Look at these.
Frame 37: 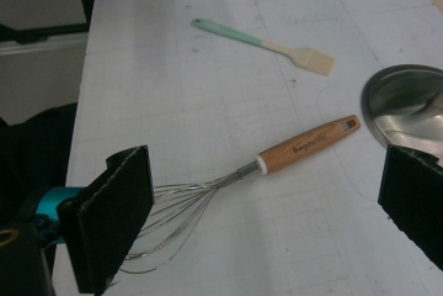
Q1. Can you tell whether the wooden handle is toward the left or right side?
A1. Right

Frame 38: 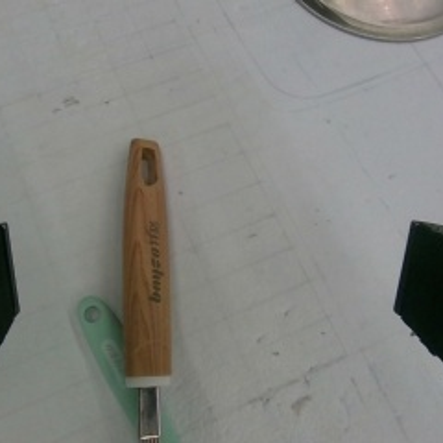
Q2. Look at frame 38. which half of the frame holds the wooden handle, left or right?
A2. Left

